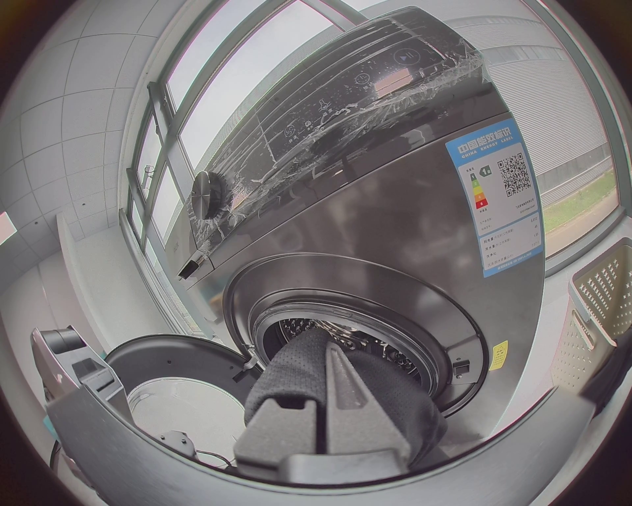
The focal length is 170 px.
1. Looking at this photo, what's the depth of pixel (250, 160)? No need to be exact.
0.15 metres
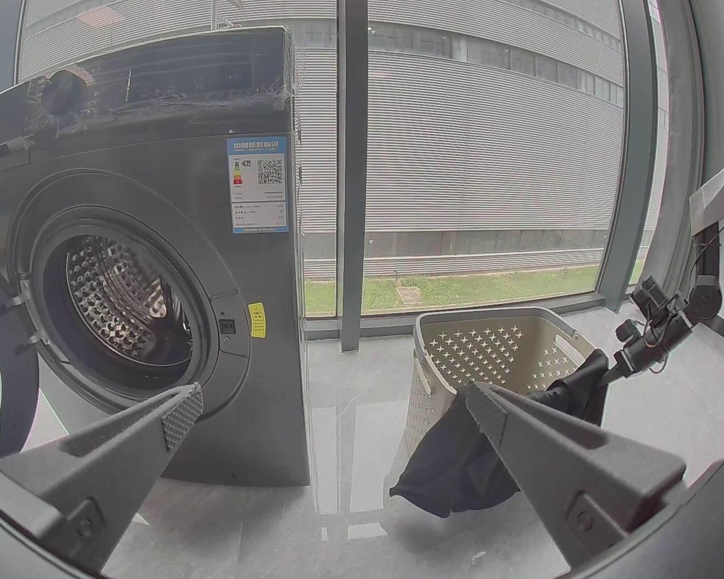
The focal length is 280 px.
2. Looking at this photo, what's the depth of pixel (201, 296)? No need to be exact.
0.35 metres
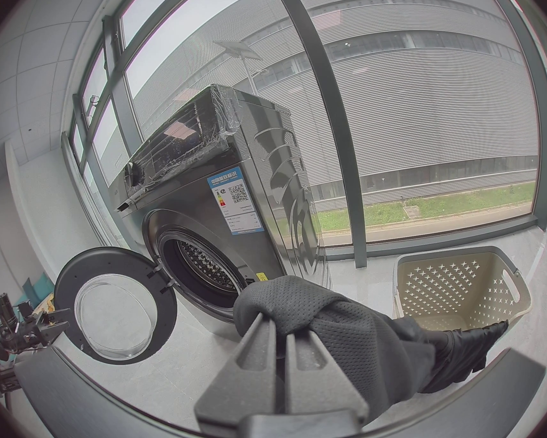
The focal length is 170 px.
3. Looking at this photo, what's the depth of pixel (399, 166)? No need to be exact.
0.66 metres
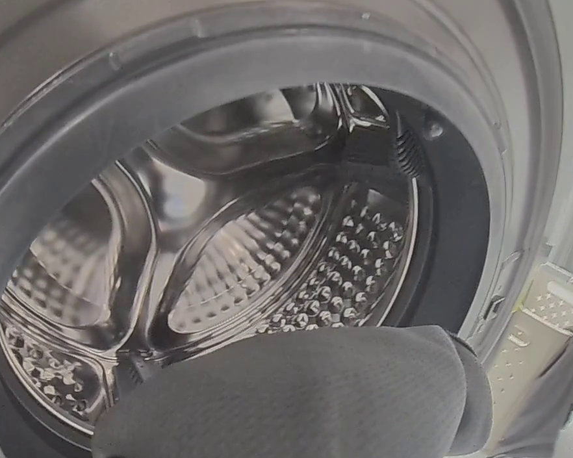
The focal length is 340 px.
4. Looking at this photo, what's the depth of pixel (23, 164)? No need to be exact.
0.07 metres
